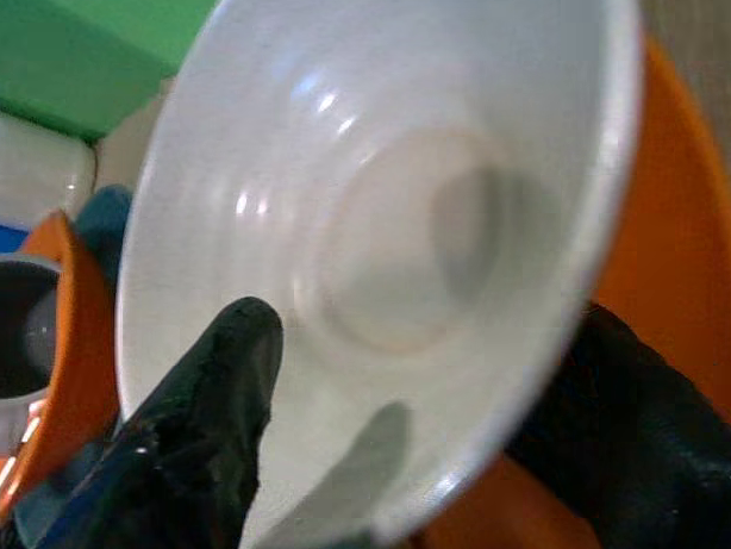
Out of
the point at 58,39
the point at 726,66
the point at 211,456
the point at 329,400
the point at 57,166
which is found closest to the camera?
the point at 211,456

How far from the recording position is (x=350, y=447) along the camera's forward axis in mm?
127

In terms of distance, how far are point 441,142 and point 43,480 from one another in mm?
272

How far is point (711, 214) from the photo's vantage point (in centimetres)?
9.2

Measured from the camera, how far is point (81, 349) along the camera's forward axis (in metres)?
0.25

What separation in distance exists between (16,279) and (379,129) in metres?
0.24

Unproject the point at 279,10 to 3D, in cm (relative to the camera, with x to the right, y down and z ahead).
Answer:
(-2.7, -8.3, 14.9)

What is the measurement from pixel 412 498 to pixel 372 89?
0.406ft

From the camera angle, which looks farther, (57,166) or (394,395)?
(57,166)

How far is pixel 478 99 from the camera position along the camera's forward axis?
0.420 feet

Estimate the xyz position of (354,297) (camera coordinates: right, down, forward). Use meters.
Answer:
(-0.004, 0.008, 0.161)

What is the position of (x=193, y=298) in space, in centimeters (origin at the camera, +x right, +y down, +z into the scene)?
(-6.1, 0.8, 17.1)

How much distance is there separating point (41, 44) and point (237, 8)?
0.947ft

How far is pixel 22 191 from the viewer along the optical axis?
0.45 meters

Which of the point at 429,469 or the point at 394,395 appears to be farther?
the point at 394,395

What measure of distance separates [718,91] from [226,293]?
155 mm

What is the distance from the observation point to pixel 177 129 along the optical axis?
0.17 metres

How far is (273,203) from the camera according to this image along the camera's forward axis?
0.580 feet

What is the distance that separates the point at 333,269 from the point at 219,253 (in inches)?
1.68

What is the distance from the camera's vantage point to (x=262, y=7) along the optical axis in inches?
5.88

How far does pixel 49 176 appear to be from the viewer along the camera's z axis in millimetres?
458

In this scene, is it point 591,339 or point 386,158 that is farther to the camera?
point 386,158

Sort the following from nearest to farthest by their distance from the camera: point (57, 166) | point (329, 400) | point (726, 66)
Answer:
point (726, 66) < point (329, 400) < point (57, 166)
